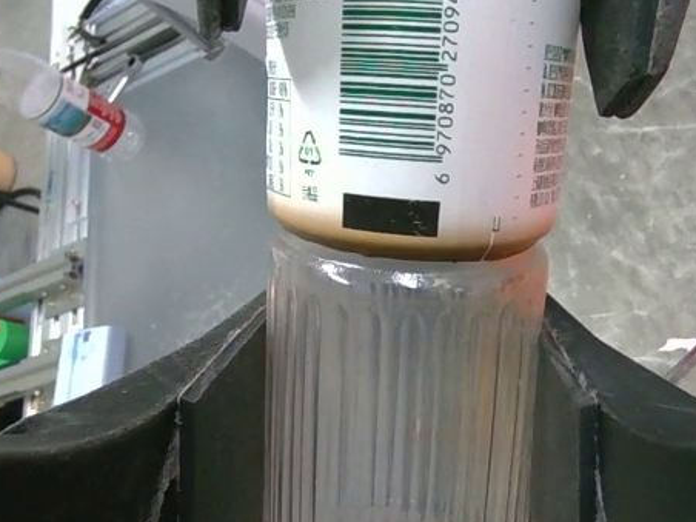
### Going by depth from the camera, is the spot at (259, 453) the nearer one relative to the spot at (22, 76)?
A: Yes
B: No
A

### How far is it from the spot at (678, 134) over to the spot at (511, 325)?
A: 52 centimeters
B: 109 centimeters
A

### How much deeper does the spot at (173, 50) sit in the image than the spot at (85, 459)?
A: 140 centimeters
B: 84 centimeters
B

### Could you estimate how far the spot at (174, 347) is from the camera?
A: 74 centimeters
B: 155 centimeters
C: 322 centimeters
A

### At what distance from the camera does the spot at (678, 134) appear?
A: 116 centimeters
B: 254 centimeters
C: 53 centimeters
C

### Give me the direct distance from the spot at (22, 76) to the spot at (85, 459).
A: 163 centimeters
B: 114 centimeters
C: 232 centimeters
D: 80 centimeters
D

